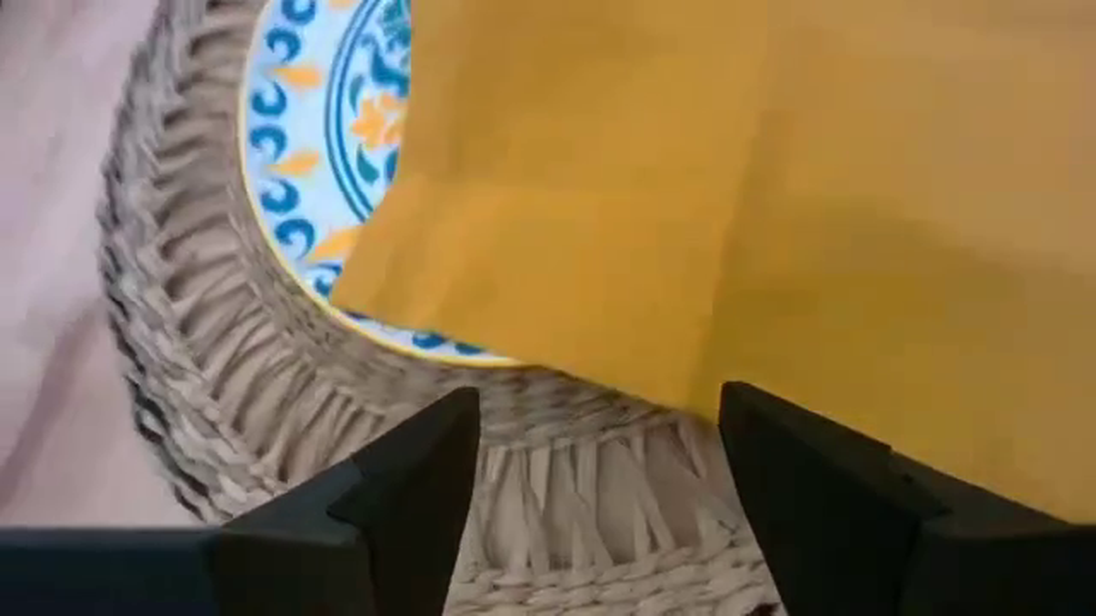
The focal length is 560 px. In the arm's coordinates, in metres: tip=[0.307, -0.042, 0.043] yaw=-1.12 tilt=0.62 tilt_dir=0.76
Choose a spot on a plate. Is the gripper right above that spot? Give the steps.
Plate: pixel (326, 74)
Where the gripper would land: (628, 422)
Offset right in the image ≈ -0.106 m
Offset up in the image ≈ 0.127 m
Image right, in the arm's axes = (cos(yaw), sin(yaw)) = (cos(-1.12), sin(-1.12)) = (0.436, -0.900)
Image up, in the arm's axes = (-sin(yaw), cos(yaw)) = (0.900, 0.436)
Move = offset right × image right + offset up × image up = -0.106 × (0.436, -0.900) + 0.127 × (0.900, 0.436) = (0.068, 0.151) m
Goal = tip + move = (0.307, -0.042) + (0.068, 0.151) = (0.375, 0.109) m
Distance to move = √(0.068² + 0.151²) = 0.166 m
Lined up (within 0.02 m)? 0.166 ≥ 0.02, so no
